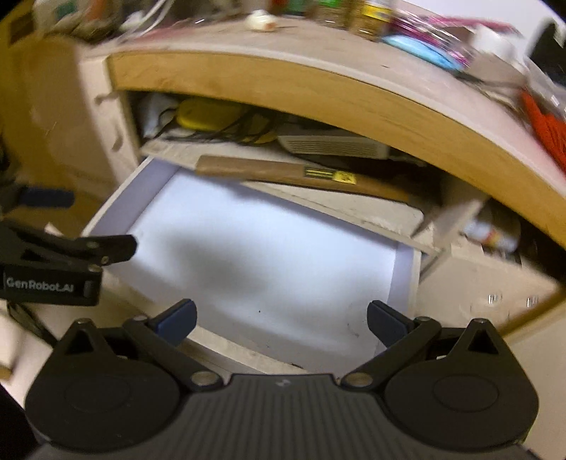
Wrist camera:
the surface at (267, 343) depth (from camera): 30.7 cm
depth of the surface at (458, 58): 27.6 cm
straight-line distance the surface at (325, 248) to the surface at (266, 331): 15.1 cm
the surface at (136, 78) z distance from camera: 23.1 cm
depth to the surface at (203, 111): 33.4 cm
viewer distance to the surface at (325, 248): 38.9 cm
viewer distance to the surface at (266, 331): 31.6 cm
